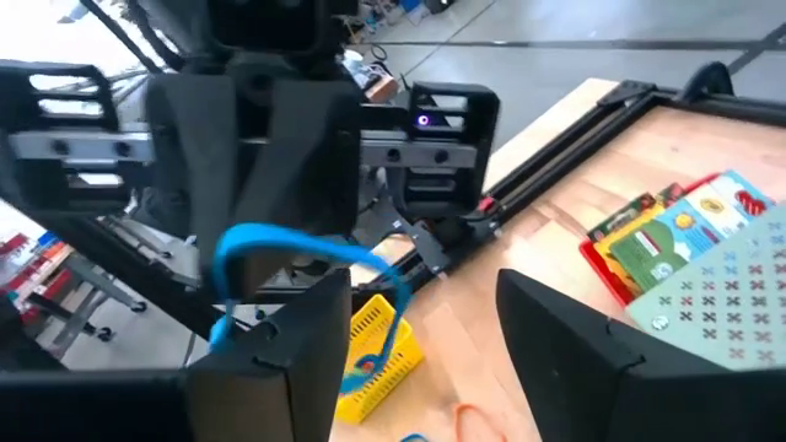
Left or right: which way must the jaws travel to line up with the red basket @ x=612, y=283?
right
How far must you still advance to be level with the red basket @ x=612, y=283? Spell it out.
twenty-four centimetres
